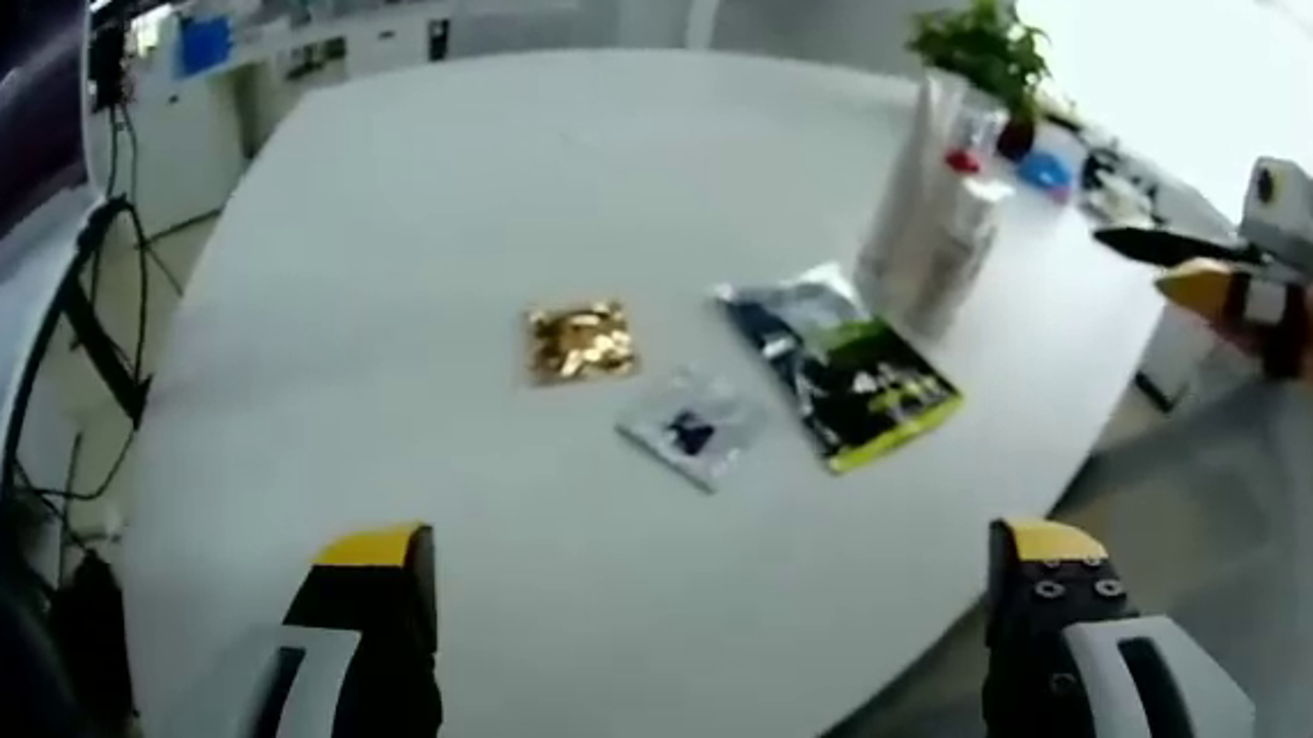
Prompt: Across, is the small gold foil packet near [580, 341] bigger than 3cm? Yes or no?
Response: Yes.

